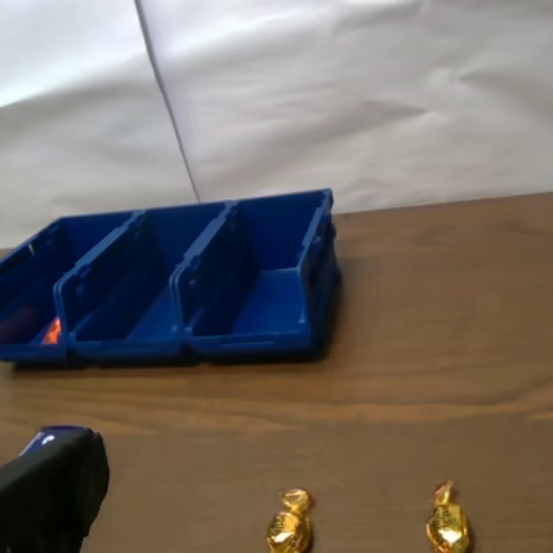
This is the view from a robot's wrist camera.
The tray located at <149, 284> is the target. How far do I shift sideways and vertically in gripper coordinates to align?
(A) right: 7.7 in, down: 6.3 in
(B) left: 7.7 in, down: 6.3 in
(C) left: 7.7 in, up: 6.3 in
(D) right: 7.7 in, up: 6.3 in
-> B
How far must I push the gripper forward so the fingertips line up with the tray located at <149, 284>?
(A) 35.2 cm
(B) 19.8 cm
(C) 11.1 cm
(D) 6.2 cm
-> A
